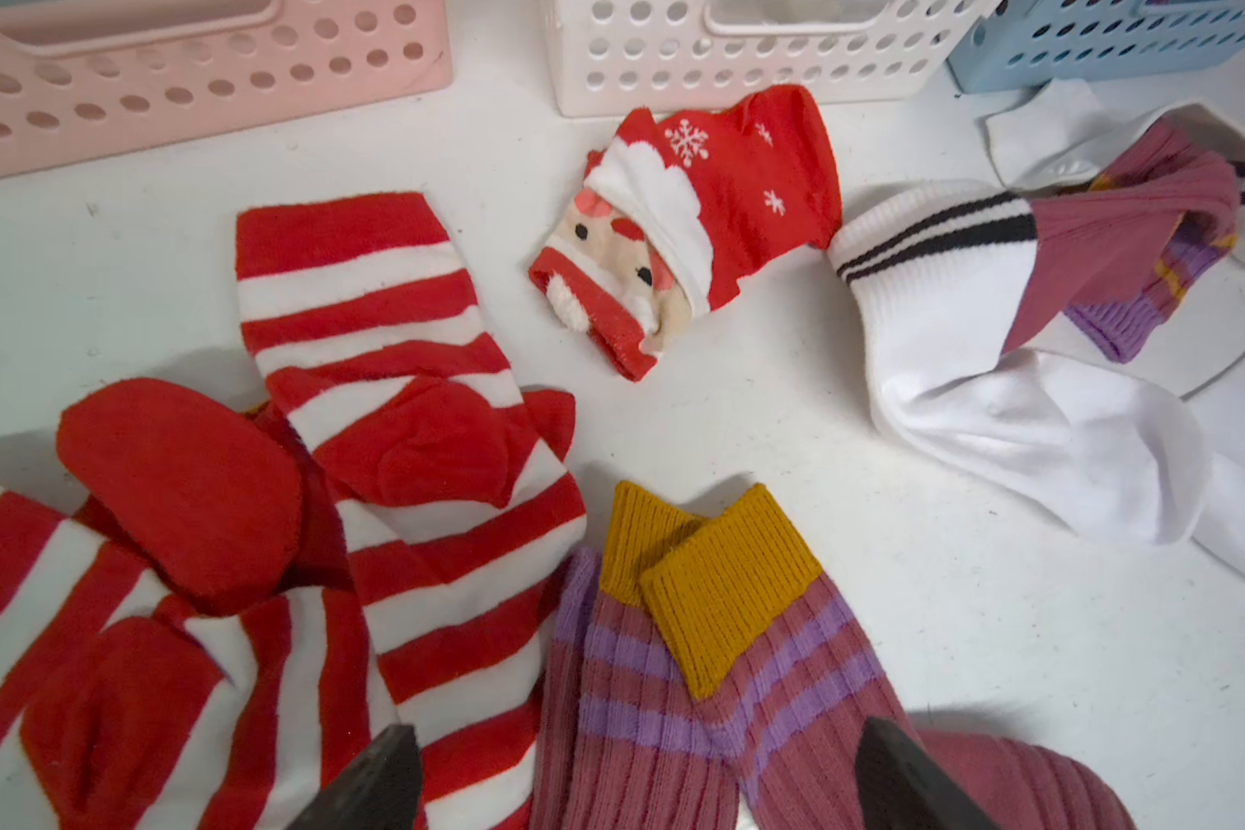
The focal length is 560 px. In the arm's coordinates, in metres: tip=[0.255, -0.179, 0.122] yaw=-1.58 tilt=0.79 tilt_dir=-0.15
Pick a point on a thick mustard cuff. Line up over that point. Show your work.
Thick mustard cuff: pixel (725, 585)
Going straight down, the gripper lands at: (603, 697)
Offset right in the image ≈ 0.044 m
Offset up in the image ≈ 0.033 m
Image right, in the arm's axes = (cos(yaw), sin(yaw)) = (cos(-1.58), sin(-1.58)) = (-0.009, -1.000)
Image up, in the arm's axes = (-sin(yaw), cos(yaw)) = (1.000, -0.009)
Move = offset right × image right + offset up × image up = 0.044 × (-0.009, -1.000) + 0.033 × (1.000, -0.009) = (0.033, -0.044) m
New position = tip + move = (0.255, -0.179) + (0.033, -0.044) = (0.288, -0.223) m
Length of the move = √(0.033² + (-0.044)²) = 0.055 m
Lined up before the move (within 0.02 m)? 0.055 ≥ 0.02, so no
